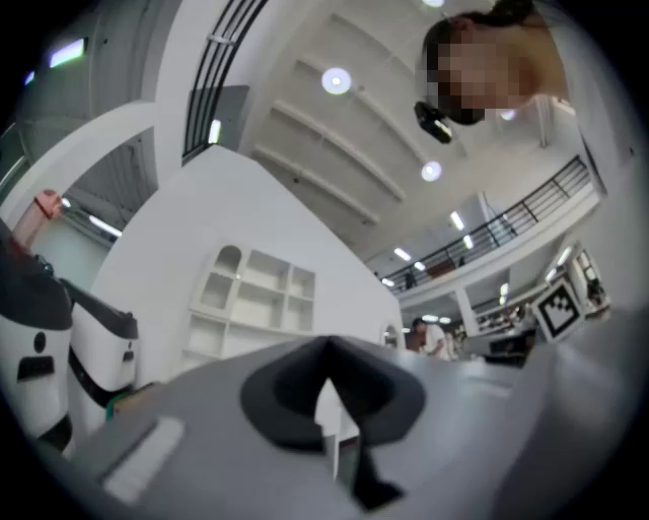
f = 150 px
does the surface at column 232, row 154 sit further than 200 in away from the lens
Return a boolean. False
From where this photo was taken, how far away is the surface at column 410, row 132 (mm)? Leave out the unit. 3323
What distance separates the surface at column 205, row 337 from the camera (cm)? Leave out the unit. 91.9
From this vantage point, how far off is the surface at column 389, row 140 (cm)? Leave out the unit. 377.5
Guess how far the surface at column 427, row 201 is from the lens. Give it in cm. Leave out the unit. 492.9
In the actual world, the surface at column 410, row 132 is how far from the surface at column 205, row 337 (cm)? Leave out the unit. 601.1
